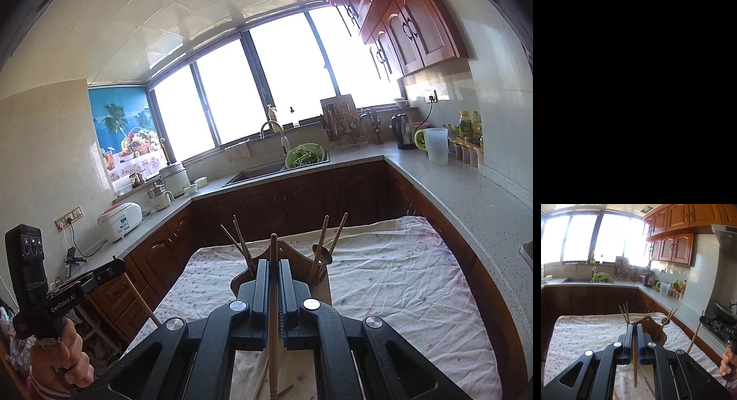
the electric kettle @ (649, 280) distance from viewpoint = 1.46 meters.
the point at (713, 291) distance from the point at (634, 249) = 1.74 meters.
the wooden utensil holder @ (659, 336) range from camera = 0.35 meters.
farther from viewpoint the point at (634, 249) vs the white jug @ (664, 289) = The point at (634, 249).
sensor-to-point at (568, 261) distance = 1.32 meters.
the point at (660, 336) depth estimate = 0.35 meters.
estimated 3D distance, the point at (660, 336) to the electric kettle @ (649, 280) = 1.21 meters.
the wooden utensil holder @ (659, 336)–the white jug @ (664, 289) distance = 0.89 meters.
